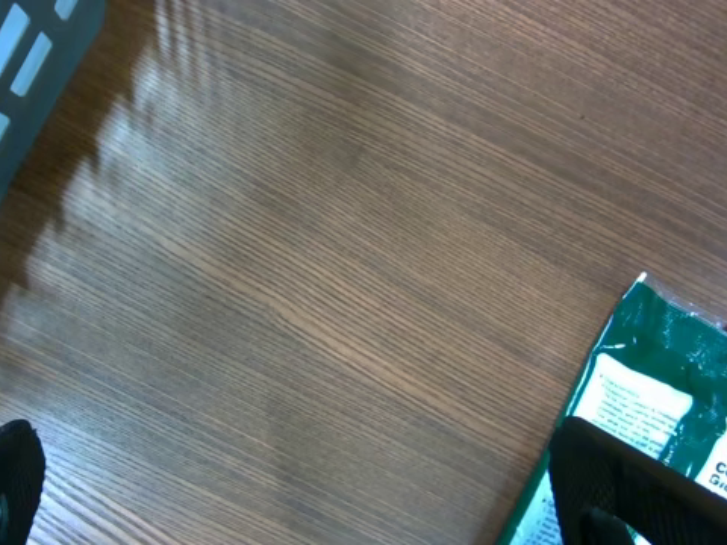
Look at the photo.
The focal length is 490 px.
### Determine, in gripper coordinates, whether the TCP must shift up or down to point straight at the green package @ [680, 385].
down

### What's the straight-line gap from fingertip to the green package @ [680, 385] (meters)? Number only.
0.25

